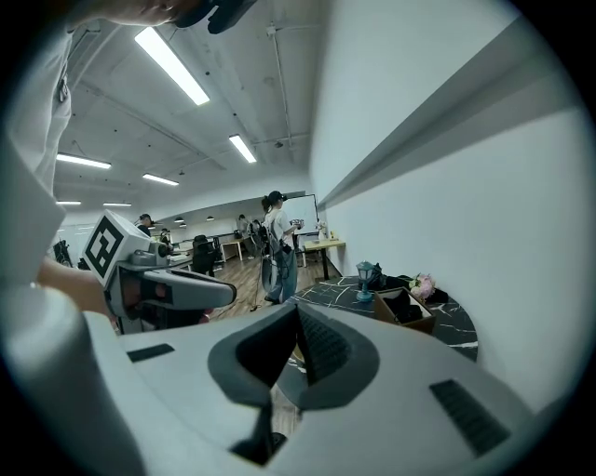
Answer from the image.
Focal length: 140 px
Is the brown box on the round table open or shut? It is open at the top, with something dark inside.
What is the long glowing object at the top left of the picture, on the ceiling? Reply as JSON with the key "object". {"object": "ceiling light"}
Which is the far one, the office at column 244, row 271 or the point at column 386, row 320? The office at column 244, row 271.
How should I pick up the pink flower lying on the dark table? Grip it gently and avoid squeezing the petals, so they don't get crushed.
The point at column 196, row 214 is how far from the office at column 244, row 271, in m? 3.00 m.
